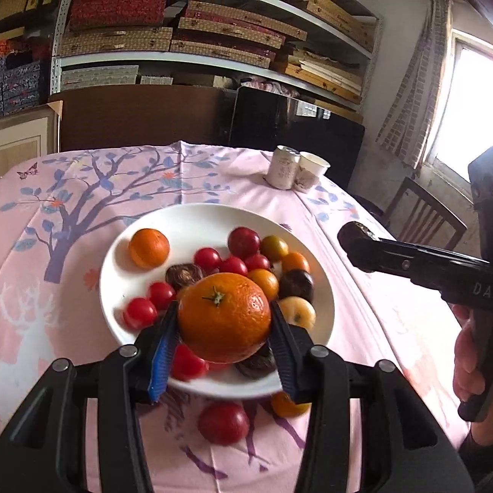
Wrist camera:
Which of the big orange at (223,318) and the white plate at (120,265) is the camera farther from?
The white plate, by depth.

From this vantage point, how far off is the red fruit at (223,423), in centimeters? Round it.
13 cm, roughly.

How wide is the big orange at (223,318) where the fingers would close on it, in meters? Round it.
I'd put it at 0.04 m.

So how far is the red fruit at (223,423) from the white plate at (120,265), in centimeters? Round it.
Roughly 18 cm.

